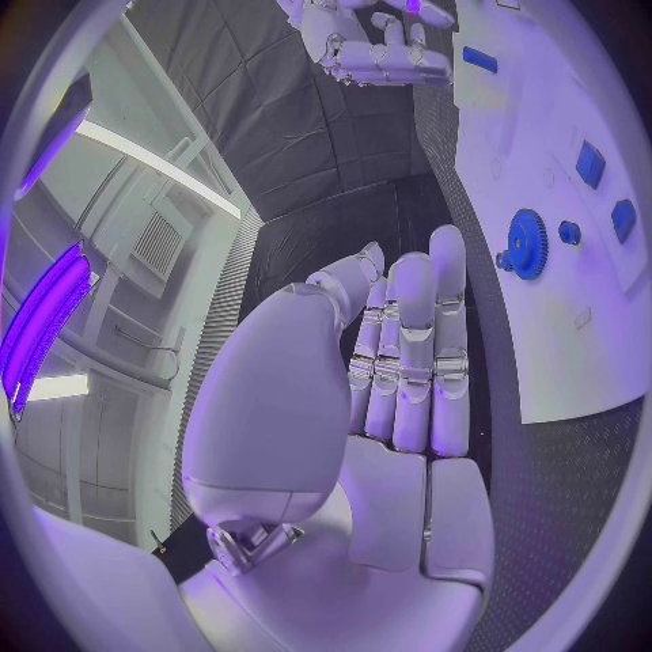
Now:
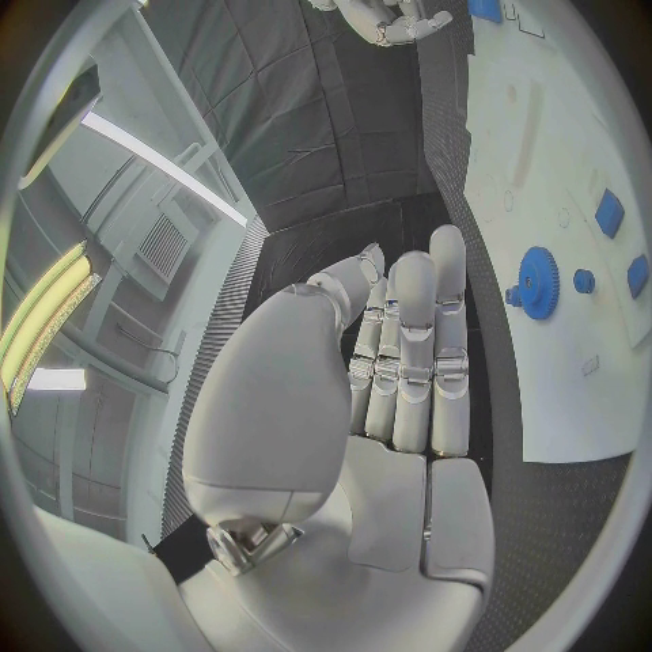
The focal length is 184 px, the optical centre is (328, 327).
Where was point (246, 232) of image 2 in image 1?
[241, 224]
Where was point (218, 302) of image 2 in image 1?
[215, 295]
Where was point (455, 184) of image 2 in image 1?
[446, 159]
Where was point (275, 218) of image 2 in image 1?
[269, 206]
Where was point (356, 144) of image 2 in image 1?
[348, 128]
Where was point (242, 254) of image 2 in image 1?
[237, 246]
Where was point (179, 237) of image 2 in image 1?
[174, 233]
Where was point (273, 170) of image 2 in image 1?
[265, 159]
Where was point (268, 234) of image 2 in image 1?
[262, 223]
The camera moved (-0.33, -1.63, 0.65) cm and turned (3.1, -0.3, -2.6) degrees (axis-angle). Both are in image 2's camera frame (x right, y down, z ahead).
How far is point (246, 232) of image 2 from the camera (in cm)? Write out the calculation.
In image 1: (241, 224)
Lens distortion: too large to triangulate
Estimated depth ≈ 155.5 cm
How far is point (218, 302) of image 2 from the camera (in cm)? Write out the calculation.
In image 1: (215, 295)
Lens distortion: too large to triangulate
Estimated depth ≈ 129.5 cm
